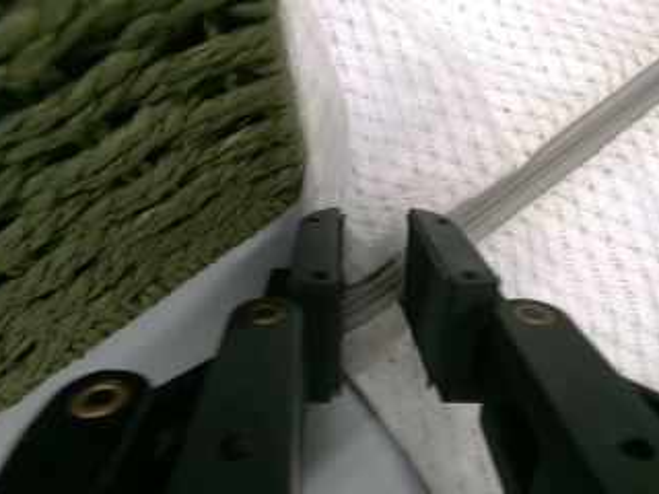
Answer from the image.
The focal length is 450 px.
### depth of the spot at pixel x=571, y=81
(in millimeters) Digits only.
129

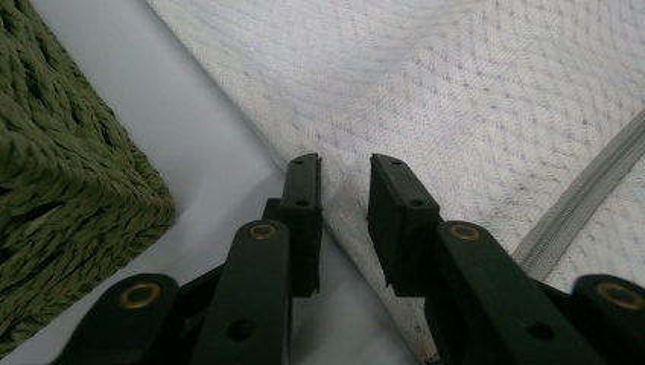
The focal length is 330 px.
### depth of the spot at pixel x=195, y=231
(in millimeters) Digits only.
107

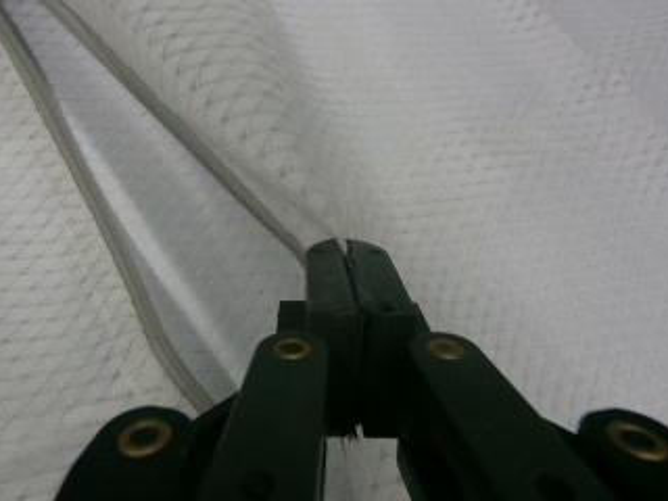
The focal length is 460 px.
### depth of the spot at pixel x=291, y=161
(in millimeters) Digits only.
161

